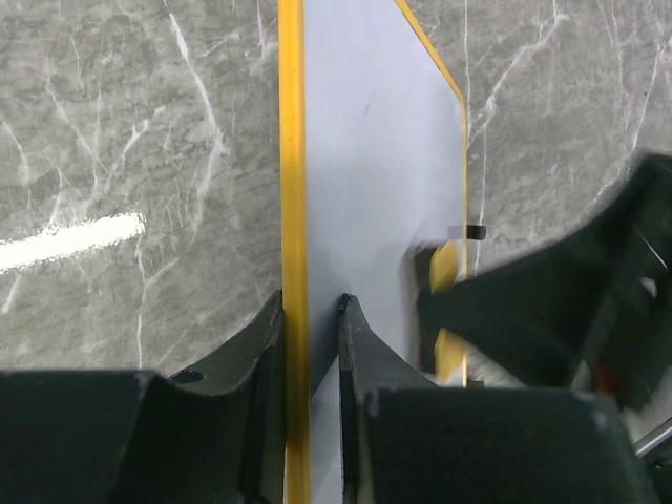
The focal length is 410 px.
Question: Report the depth value at the spot at (413, 79).
Answer: Roughly 23.5 cm

Question: Does the spot at (655, 257) fall at a range of less than 30 cm from the camera? Reply YES or NO.
Answer: YES

Question: Depth of the spot at (476, 147) from the viewer?
Answer: Roughly 39.3 cm

Question: distance camera the spot at (435, 167)
Answer: Roughly 27.6 cm

Question: In terms of distance to the camera, which is greater: the spot at (279, 38) or the spot at (590, 261)?
Answer: The spot at (590, 261)

Question: How far from the spot at (279, 38) is the spot at (476, 147)?
Answer: Roughly 30.9 cm

Question: In three-dimensional space, how far apart are the spot at (590, 261) and the spot at (213, 403)?
Answer: Roughly 15.3 cm

